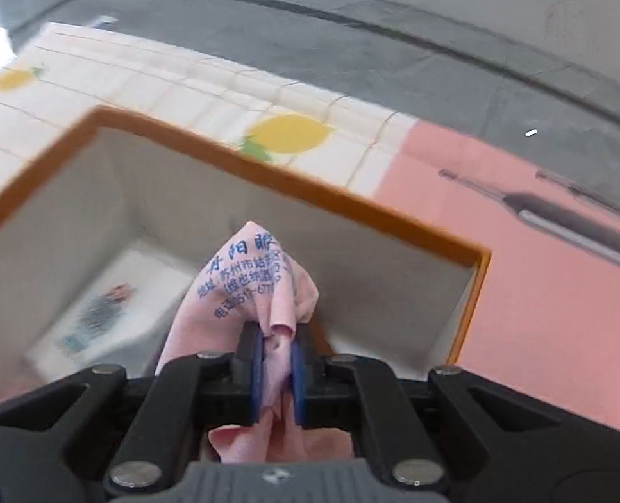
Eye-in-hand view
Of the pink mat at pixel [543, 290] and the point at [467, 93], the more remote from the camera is the point at [467, 93].
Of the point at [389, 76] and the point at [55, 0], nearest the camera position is the point at [389, 76].
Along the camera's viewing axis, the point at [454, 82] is 114.6 cm out.
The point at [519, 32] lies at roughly 126.4 cm from the camera.
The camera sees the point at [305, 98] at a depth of 40.3 cm.
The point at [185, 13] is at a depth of 135.6 cm.
